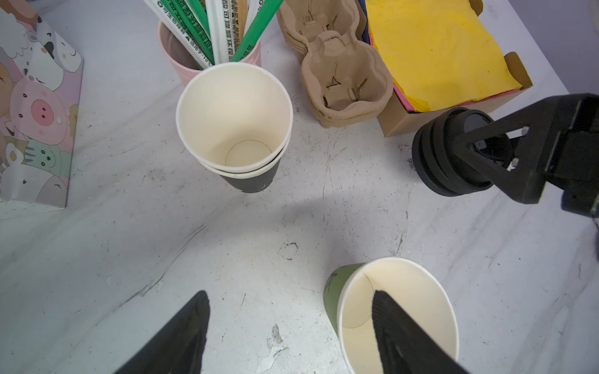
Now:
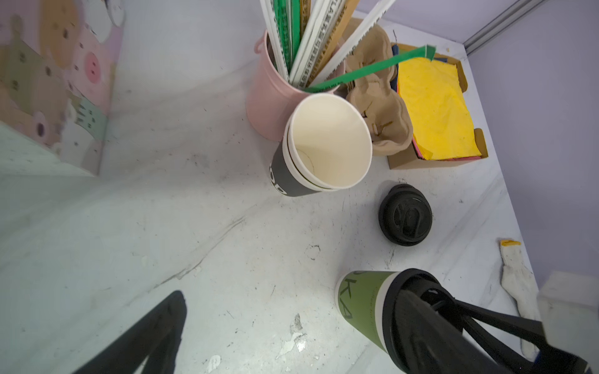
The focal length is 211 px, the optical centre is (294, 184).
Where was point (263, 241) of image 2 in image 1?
[228, 246]
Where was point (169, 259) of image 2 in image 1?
[132, 276]
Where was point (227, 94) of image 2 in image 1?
hidden
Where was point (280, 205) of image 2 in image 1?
[245, 205]
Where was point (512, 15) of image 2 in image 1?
out of view
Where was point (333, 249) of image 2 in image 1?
[315, 244]
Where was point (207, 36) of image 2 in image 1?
[156, 54]
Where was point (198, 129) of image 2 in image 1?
[153, 145]
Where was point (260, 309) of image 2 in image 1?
[229, 322]
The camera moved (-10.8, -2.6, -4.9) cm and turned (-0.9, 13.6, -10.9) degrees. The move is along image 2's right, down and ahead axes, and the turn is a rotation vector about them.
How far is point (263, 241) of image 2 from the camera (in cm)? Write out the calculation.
Match in image 1: (228, 246)
Lens distortion: small
With the camera's turn undone = (228, 246) rotated by (0.9, -13.6, 10.9) degrees = (156, 229)
Parallax in x = 156 − 263 = -107 px
Pixels from centre = 156 − 294 = -138 px
Depth = (focal length × move right − pixels from centre × move ahead) / parallax = (211 × (-10.8) − (-138) × (-4.9)) / (-107) = (-2278.8 − 676.2) / (-107) = -2955 / (-107) = 27.6 cm
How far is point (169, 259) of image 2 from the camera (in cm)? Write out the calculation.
Match in image 1: (132, 276)
Lens distortion: small
With the camera's turn undone = (132, 276) rotated by (0.9, -13.6, 10.9) degrees = (14, 250)
Parallax in x = 14 − 169 = -155 px
Pixels from centre = 14 − 294 = -280 px
Depth = (focal length × move right − pixels from centre × move ahead) / parallax = (211 × (-10.8) − (-280) × (-4.9)) / (-155) = (-2278.8 − 1372) / (-155) = -3650.8 / (-155) = 23.6 cm
